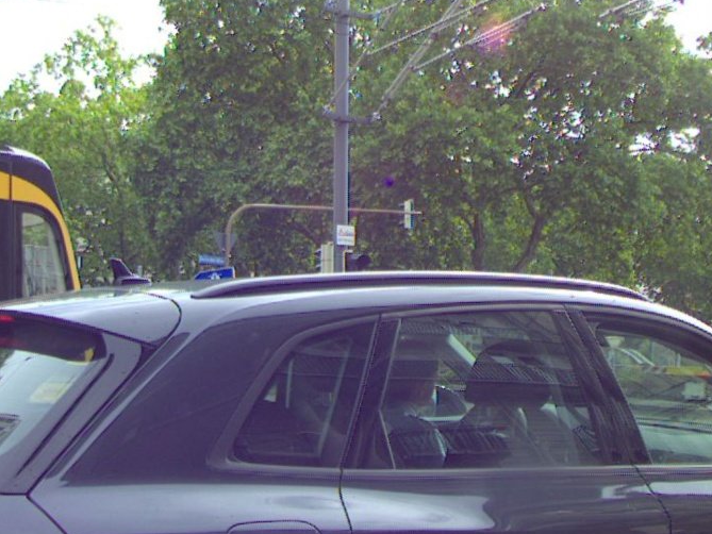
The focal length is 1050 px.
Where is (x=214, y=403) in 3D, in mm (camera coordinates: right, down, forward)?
(-307, 284, 2226)

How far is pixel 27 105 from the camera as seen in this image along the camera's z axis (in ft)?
200

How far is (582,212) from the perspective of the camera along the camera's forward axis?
44323 mm

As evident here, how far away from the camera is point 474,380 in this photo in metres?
3.08

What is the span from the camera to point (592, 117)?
1517 inches

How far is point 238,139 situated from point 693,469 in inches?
1761

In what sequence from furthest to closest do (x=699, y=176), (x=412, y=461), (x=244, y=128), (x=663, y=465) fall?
(x=244, y=128) > (x=699, y=176) > (x=412, y=461) > (x=663, y=465)

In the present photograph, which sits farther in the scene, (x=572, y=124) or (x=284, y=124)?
(x=284, y=124)

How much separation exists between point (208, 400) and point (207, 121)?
147ft

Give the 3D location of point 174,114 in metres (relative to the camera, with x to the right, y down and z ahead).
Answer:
(-8.01, -6.43, 45.73)

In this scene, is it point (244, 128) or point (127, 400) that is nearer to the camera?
point (127, 400)

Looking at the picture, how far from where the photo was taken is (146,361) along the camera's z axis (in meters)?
2.16

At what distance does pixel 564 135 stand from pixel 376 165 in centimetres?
680

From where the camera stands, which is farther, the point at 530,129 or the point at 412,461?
the point at 530,129

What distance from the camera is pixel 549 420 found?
2.81 metres

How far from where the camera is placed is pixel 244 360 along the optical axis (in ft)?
7.48

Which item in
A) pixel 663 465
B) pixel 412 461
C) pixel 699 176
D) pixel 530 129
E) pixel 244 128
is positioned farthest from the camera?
pixel 244 128

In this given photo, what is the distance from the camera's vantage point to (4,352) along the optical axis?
243 centimetres

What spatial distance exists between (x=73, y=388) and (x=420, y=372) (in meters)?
1.74

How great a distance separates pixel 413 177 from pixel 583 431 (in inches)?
1597

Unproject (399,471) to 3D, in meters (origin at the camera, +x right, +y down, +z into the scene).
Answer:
(0.14, 0.68, 3.63)

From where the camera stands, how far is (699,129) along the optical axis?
4486cm

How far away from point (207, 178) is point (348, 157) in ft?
26.2
